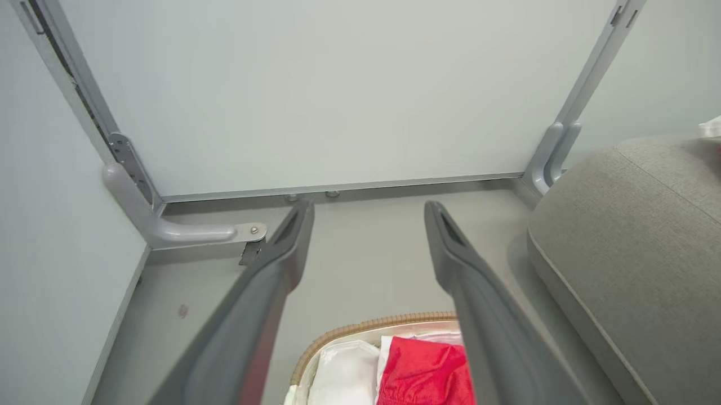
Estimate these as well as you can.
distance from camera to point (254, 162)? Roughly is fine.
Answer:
~0.58 m
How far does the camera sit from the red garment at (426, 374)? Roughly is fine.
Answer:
~0.35 m
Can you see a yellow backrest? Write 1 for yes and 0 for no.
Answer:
0
